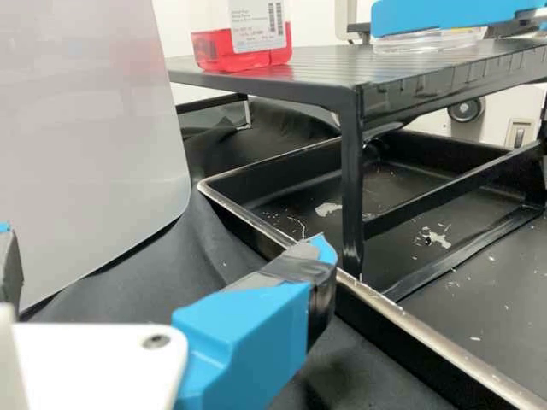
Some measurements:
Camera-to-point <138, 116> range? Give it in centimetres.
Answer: 33.2 centimetres.
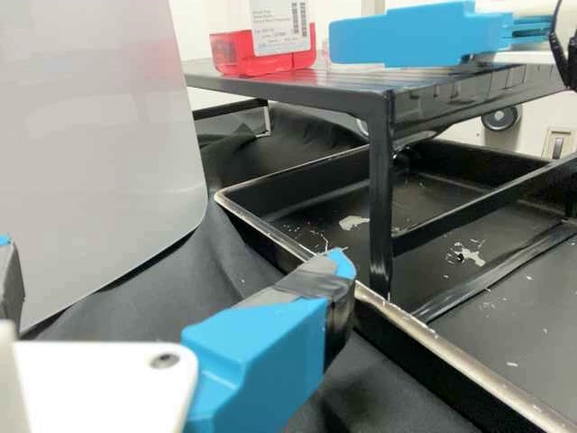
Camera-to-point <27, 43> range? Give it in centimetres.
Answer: 25.2 centimetres.
